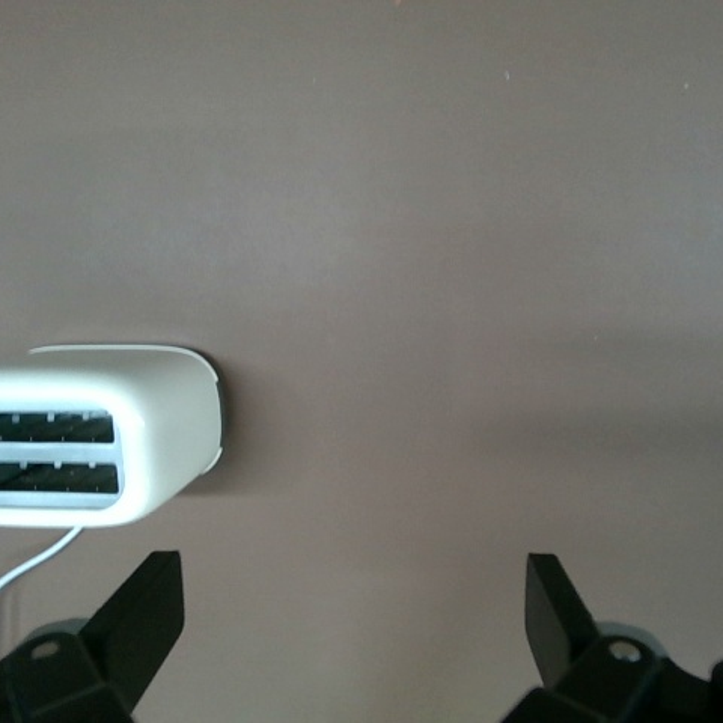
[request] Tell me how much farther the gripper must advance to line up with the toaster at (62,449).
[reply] 30.1 cm
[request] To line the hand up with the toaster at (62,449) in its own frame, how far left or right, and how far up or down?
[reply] 25.4 cm left, 3.0 cm down
